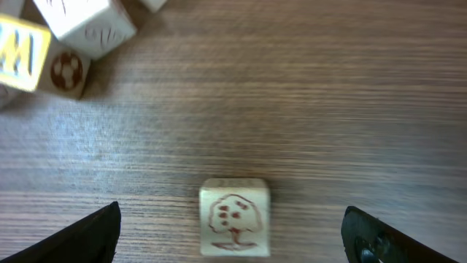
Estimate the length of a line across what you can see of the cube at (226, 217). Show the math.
Real span: about 3.1 cm
Edge pixels: (200, 217), (268, 217)
Span in the image = 268 - 200 = 68 px
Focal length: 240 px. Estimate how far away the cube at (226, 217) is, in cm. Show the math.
Depth = focal length * real span / span in the image = 240 * 3.1 / 68 = 10.9 cm
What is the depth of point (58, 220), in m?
0.140
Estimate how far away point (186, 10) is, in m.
0.144
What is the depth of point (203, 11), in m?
0.143
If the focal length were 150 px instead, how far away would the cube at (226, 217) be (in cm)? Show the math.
Depth = focal length * real span / span in the image = 150 * 3.1 / 68 = 6.8 cm
